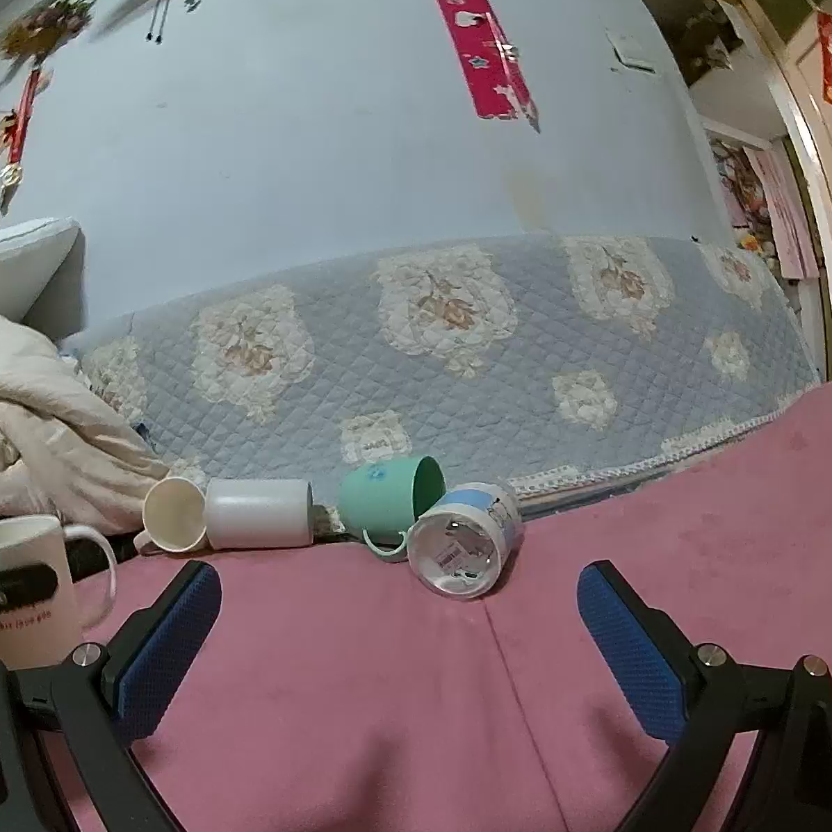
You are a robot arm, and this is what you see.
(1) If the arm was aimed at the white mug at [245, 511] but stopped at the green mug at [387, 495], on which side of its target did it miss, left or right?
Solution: right
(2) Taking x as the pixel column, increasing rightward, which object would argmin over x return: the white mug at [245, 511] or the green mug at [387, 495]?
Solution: the white mug
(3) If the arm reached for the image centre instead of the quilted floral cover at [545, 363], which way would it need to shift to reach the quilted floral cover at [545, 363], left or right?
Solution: right
